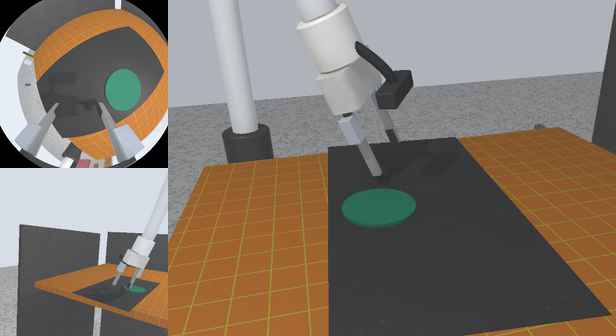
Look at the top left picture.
### The coaster @ x=123, y=89 and the spot at x=55, y=25: which one is nearer to the camera? Format: JSON
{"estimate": "coaster @ x=123, y=89"}

### Please report the distance between the lens and the spot at x=101, y=22. Use cm. Format: JSON
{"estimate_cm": 13.9}

### Where along the depth axis is the spot at x=71, y=53, counting from the camera, in cm? Format: JSON
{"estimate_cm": 15.3}

